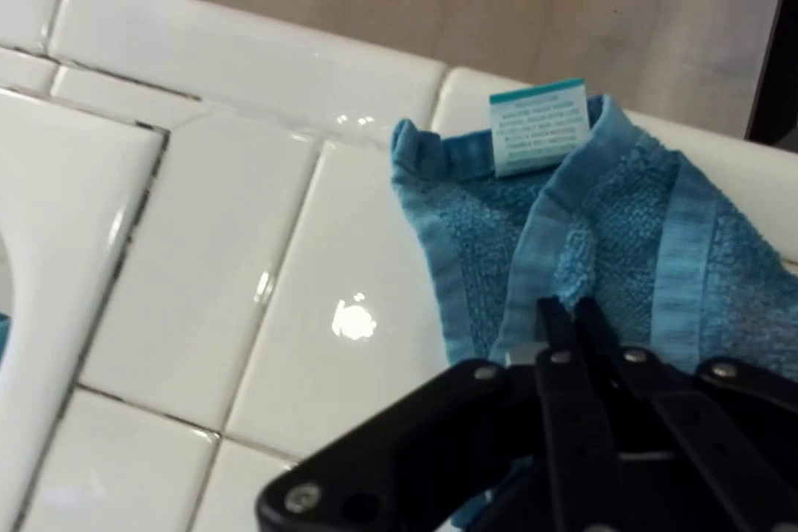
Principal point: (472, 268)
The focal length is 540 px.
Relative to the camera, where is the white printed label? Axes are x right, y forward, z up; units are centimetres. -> [2.2, 18.0, 4.7]
